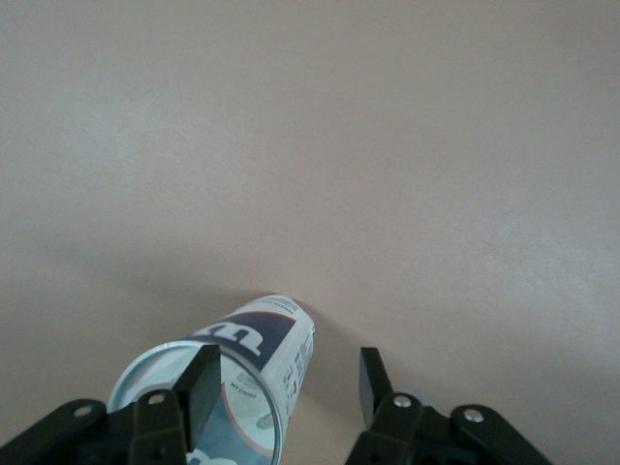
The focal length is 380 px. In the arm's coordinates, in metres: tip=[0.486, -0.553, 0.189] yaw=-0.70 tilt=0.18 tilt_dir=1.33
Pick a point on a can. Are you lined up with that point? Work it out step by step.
Can: pixel (265, 339)
Where the gripper would land: (319, 316)
Error right in the image ≈ -0.018 m
Error up in the image ≈ 0.010 m (as if seen from straight overhead; perspective puts the point's pixel below the landing spot)
Image right, in the arm's axes = (cos(yaw), sin(yaw)) = (cos(-0.70), sin(-0.70)) = (0.765, -0.644)
Image up, in the arm's axes = (-sin(yaw), cos(yaw)) = (0.644, 0.765)
Move = error right · image right + error up · image up = -0.018 · (0.765, -0.644) + 0.010 · (0.644, 0.765) = (-0.007, 0.019) m
Goal = tip + move = (0.486, -0.553) + (-0.007, 0.019) = (0.479, -0.534) m
Distance to move = √((-0.007)² + 0.019²) = 0.02025 m
Lined up (within 0.02 m)? 0.02025 ≥ 0.02, so no
